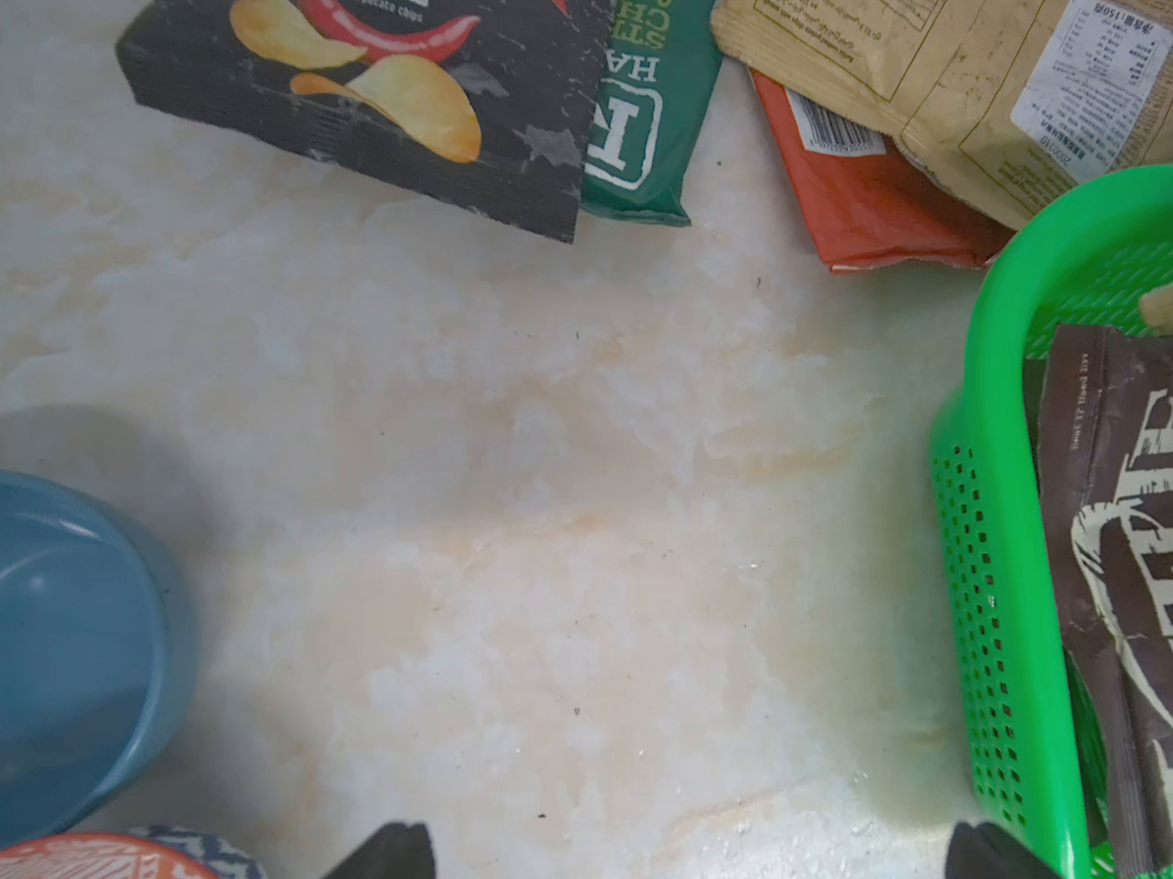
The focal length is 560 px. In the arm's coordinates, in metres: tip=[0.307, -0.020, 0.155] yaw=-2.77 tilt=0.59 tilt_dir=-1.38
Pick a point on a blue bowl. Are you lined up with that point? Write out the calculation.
Blue bowl: pixel (22, 601)
Going straight down, the gripper lands at: (631, 684)
Offset right in the picture ≈ -0.225 m
Offset up in the picture ≈ 0.035 m
Picture right, in the arm's axes = (cos(yaw), sin(yaw)) = (cos(-2.77), sin(-2.77)) = (-0.932, -0.363)
Picture up, in the arm's axes = (-sin(yaw), cos(yaw)) = (0.363, -0.932)
Move = offset right × picture right + offset up × picture up = -0.225 × (-0.932, -0.363) + 0.035 × (0.363, -0.932) = (0.222, 0.049) m
New position = tip + move = (0.307, -0.020) + (0.222, 0.049) = (0.529, 0.029) m
Distance to move = √(0.222² + 0.049²) = 0.227 m
Lined up (within 0.02 m)? 0.227 ≥ 0.02, so no
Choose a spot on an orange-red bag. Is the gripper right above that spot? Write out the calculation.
Orange-red bag: pixel (879, 214)
Going straight down, the gripper lands at: (631, 684)
Offset right in the picture ≈ 0.105 m
Offset up in the picture ≈ 0.188 m
Picture right, in the arm's axes = (cos(yaw), sin(yaw)) = (cos(-2.77), sin(-2.77)) = (-0.932, -0.363)
Picture up, in the arm's axes = (-sin(yaw), cos(yaw)) = (0.363, -0.932)
Move = offset right × picture right + offset up × picture up = 0.105 × (-0.932, -0.363) + 0.188 × (0.363, -0.932) = (-0.030, -0.213) m
New position = tip + move = (0.307, -0.020) + (-0.030, -0.213) = (0.277, -0.233) m
Distance to move = √((-0.030)² + (-0.213)²) = 0.215 m
Lined up (within 0.02 m)? 0.215 ≥ 0.02, so no
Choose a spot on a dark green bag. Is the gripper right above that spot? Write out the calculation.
Dark green bag: pixel (662, 58)
Going straight down, the gripper lands at: (631, 684)
Offset right in the picture ≈ 0.011 m
Offset up in the picture ≈ 0.255 m
Picture right, in the arm's axes = (cos(yaw), sin(yaw)) = (cos(-2.77), sin(-2.77)) = (-0.932, -0.363)
Picture up, in the arm's axes = (-sin(yaw), cos(yaw)) = (0.363, -0.932)
Move = offset right × picture right + offset up × picture up = 0.011 × (-0.932, -0.363) + 0.255 × (0.363, -0.932) = (0.082, -0.242) m
New position = tip + move = (0.307, -0.020) + (0.082, -0.242) = (0.389, -0.262) m
Distance to move = √(0.082² + (-0.242)²) = 0.256 m
Lined up (within 0.02 m)? 0.256 ≥ 0.02, so no
